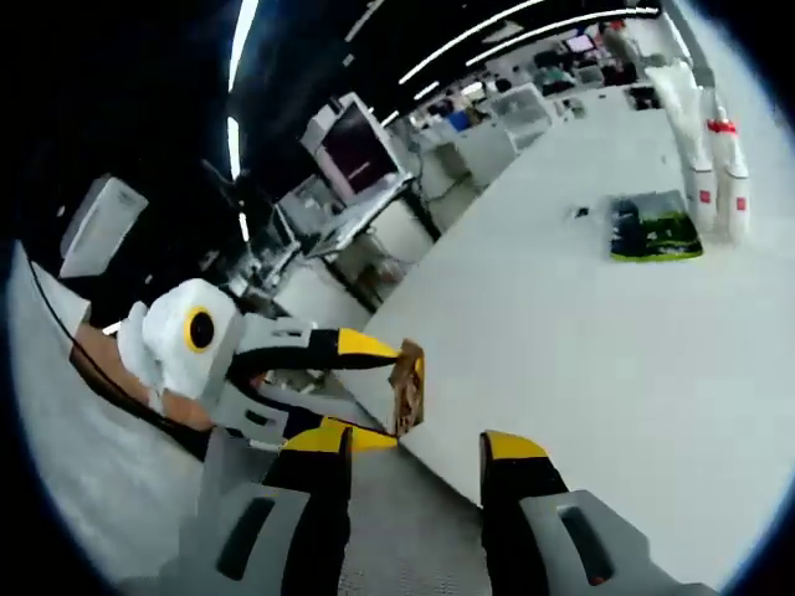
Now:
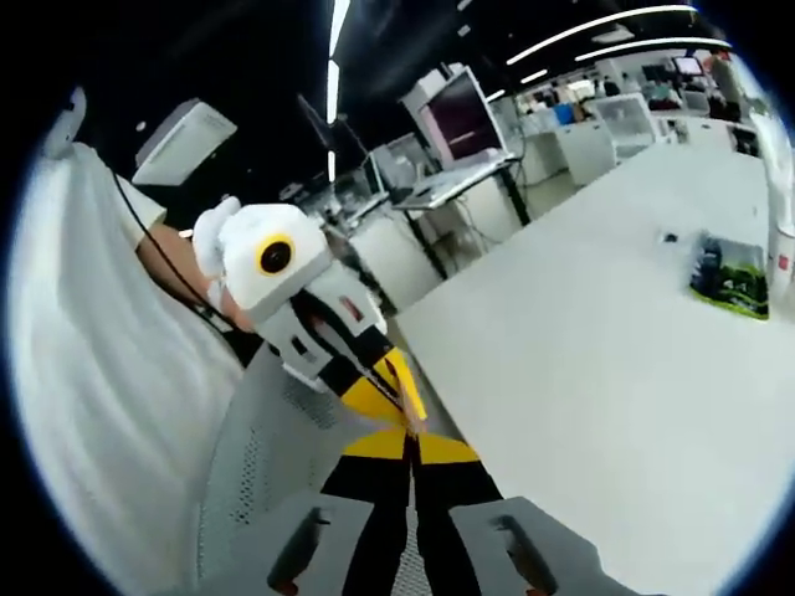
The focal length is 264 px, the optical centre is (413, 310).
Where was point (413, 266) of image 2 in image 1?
[341, 309]
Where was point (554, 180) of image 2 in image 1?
[458, 188]
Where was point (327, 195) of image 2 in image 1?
[245, 255]
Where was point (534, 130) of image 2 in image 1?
[429, 145]
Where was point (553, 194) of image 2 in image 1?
[458, 202]
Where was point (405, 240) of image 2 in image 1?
[327, 285]
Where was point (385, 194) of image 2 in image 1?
[297, 244]
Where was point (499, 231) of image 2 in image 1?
[414, 252]
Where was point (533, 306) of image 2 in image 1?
[461, 318]
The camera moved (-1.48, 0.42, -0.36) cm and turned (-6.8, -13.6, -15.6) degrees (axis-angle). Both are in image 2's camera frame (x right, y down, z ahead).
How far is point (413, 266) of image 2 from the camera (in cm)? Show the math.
Match in image 1: (341, 309)
Lens distortion: small
Corrected for the turn = (341, 309) rotated by (6.8, 13.6, 15.6) degrees = (411, 268)
Parallax in x = 411 - 413 = -2 px, too small to triangulate
Estimated depth ≈ 174.6 cm
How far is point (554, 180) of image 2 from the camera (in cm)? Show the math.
Match in image 1: (458, 188)
Lens distortion: too large to triangulate
Estimated depth ≈ 267.4 cm
